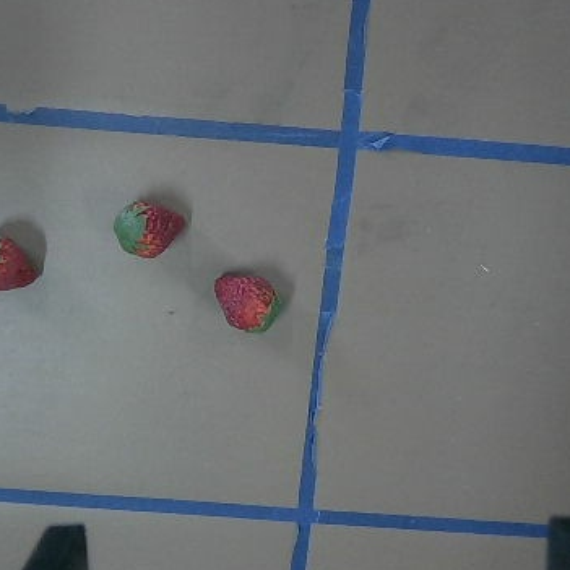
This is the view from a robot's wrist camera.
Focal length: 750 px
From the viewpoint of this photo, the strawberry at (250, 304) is 41.4 centimetres away.
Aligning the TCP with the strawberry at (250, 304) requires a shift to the left.
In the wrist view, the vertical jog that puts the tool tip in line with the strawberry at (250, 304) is 1.1 centimetres up.
